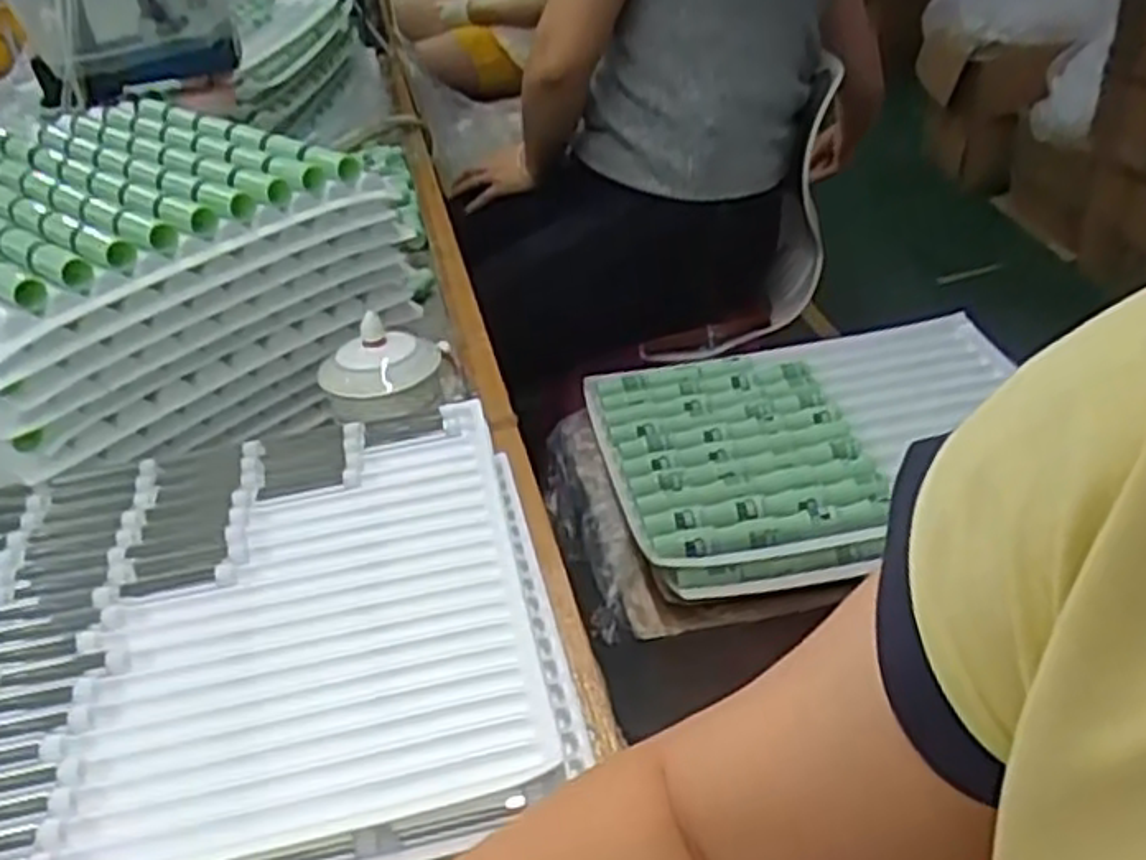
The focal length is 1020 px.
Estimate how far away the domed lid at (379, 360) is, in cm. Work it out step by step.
Edges: (323, 362), (442, 361)
Physical size ≈ 8.4 cm
Size in pixels = √((442 − 323)² + (362 − 361)²) = 119 px
Depth = focal length × physical size ÷ size in pixels = 1020 × 8.4 ÷ 119 = 72.0 cm
